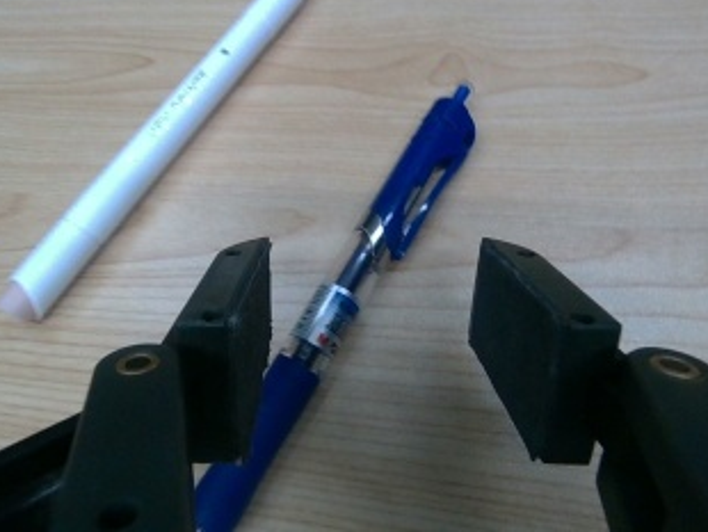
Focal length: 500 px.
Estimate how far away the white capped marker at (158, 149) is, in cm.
14.4
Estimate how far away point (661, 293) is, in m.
0.119
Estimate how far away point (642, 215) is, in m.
0.129
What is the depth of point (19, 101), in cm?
17.7
